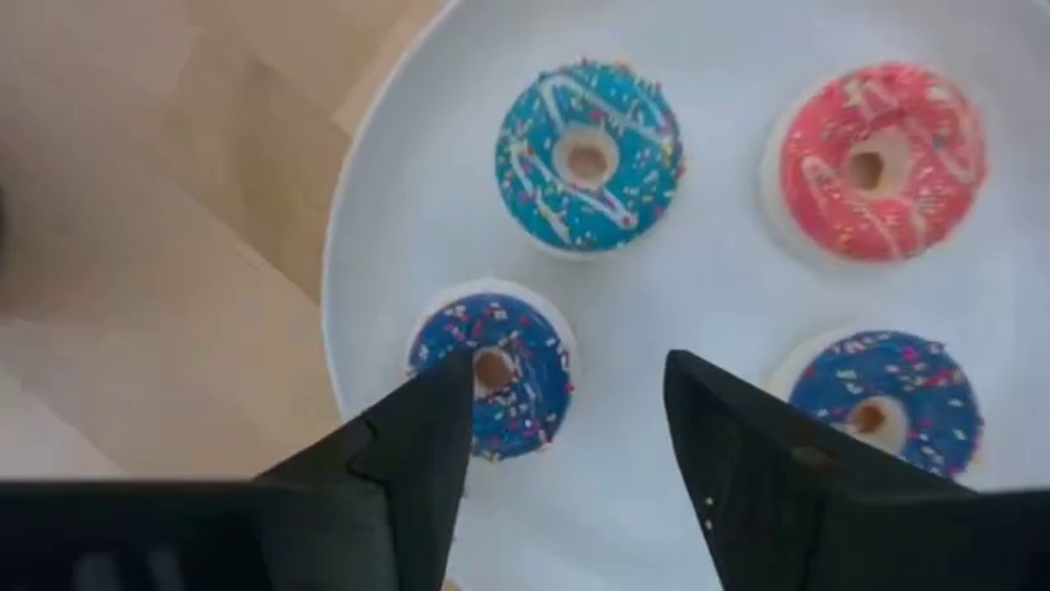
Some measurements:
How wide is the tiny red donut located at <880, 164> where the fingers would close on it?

~4cm.

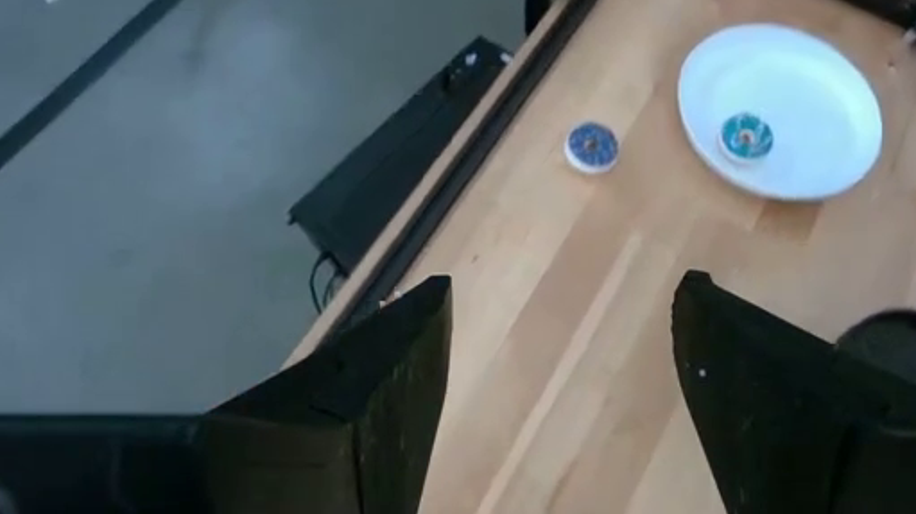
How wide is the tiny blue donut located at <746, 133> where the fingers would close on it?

~5cm.

